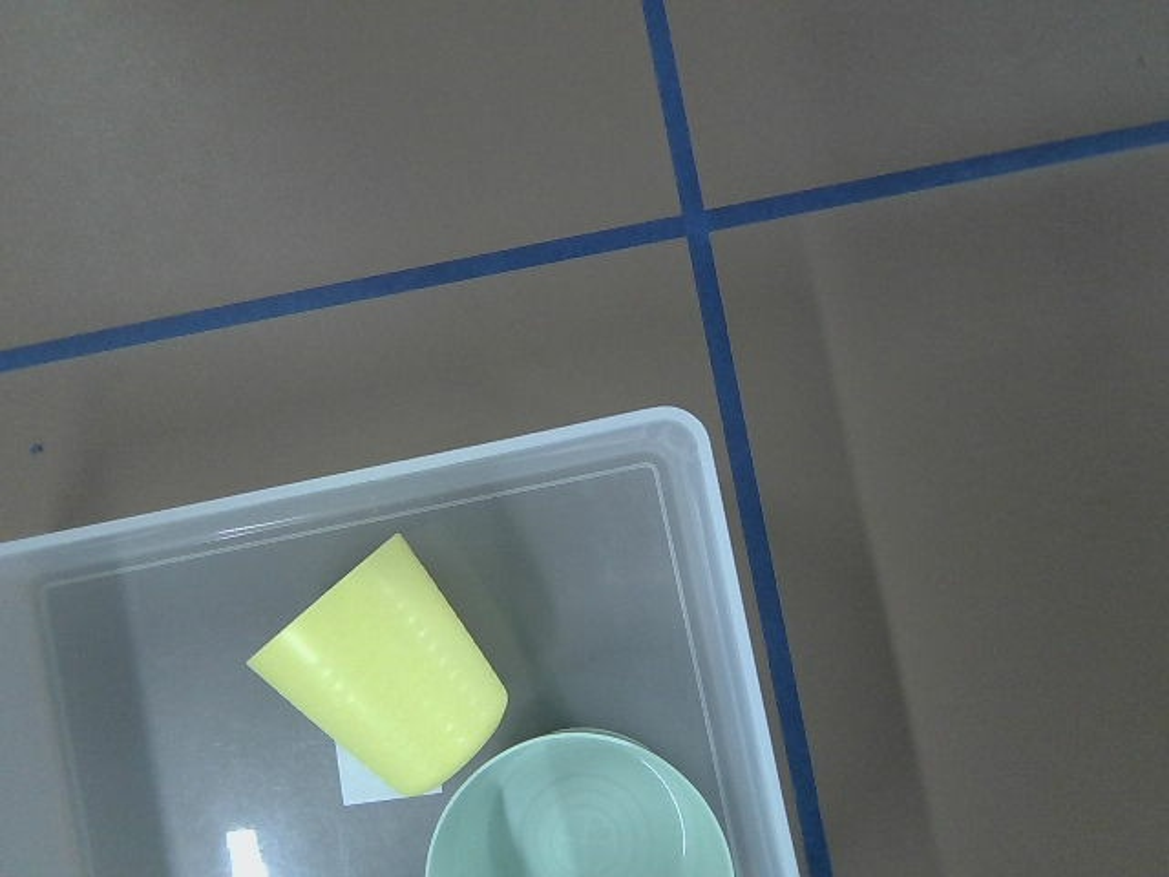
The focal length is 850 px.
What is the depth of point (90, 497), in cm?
39.0
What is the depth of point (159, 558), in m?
0.39
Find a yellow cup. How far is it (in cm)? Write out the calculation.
Position in the image: (379, 662)
Opposite edges: (322, 597), (465, 763)
Size in pixels = √((465 - 322)² + (763 - 597)²) = 219 px
Real size ≈ 8.8 cm
Depth = focal length × real size / size in pixels = 850 × 8.8 / 219 = 34.2 cm
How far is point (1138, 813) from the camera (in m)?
0.36
